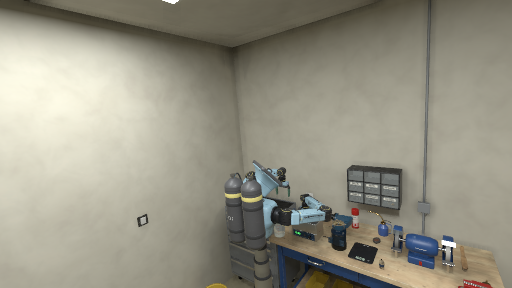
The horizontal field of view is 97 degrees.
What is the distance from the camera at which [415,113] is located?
1.783 meters

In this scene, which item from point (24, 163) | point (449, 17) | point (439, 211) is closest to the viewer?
point (24, 163)

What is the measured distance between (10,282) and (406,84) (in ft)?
9.653

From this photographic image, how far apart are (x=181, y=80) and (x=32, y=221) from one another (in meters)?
1.511

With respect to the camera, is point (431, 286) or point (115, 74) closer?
point (431, 286)

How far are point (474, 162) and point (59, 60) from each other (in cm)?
291.1

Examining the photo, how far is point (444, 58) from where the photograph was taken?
1.626 meters

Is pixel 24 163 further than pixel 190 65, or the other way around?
pixel 190 65

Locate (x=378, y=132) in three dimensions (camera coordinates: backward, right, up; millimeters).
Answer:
(-1962, 1046, 98)

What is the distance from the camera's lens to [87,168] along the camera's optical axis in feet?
5.378

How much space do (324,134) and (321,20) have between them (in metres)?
1.045

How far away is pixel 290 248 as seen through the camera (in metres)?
1.931

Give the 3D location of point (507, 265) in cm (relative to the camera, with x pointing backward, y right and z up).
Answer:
(-161.2, 176.4, -85.2)

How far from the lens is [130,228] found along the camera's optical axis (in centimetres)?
188.5

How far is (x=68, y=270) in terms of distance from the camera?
5.147ft

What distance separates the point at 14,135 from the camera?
1.350 meters

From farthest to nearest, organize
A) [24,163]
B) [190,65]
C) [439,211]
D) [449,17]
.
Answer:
[190,65] → [439,211] → [449,17] → [24,163]

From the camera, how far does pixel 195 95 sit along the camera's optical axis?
2361 millimetres

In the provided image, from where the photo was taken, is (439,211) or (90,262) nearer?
(90,262)

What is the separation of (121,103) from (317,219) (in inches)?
68.35

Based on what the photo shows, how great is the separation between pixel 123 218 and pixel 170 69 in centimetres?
134.7

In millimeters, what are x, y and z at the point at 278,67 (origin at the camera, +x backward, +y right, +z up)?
(-2436, 238, 811)

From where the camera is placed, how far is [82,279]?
1.633 m
